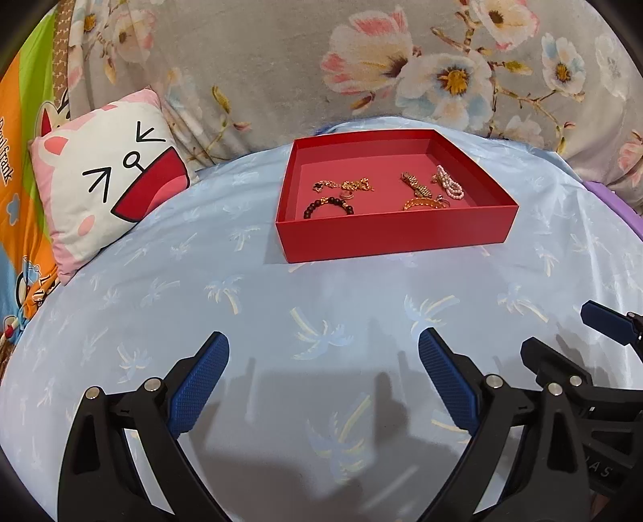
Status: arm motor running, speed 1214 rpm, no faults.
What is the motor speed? 1214 rpm
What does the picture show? A red tray holding several bracelets sits on a pale blue palm-print bedspread, with a cartoon-face cushion to the left and black gripper jaws in the foreground.
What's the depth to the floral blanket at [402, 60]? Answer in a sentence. The z-distance from the camera to the floral blanket at [402, 60] is 0.332 m.
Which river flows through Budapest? The Danube
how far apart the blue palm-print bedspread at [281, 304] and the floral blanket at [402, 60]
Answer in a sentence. The direct distance between the blue palm-print bedspread at [281, 304] and the floral blanket at [402, 60] works out to 0.469 m.
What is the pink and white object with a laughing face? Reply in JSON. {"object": "cushion"}
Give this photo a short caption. Bracelets in a red tray on a bed, seen past a pair of gripper jaws.
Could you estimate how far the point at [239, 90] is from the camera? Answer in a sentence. The range from the camera to the point at [239, 90] is 0.398 m.
